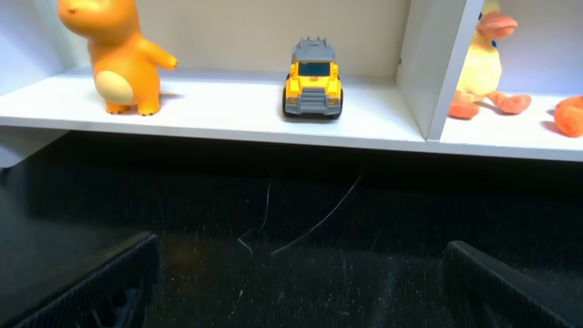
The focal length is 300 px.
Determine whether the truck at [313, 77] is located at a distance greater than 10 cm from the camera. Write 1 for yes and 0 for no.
1

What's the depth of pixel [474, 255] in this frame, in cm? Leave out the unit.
8.4

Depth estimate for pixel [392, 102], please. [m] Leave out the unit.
0.363

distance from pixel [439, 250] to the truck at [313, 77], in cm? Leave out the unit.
20.9

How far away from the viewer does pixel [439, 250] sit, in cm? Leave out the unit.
28.7

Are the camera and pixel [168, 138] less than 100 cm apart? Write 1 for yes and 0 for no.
1

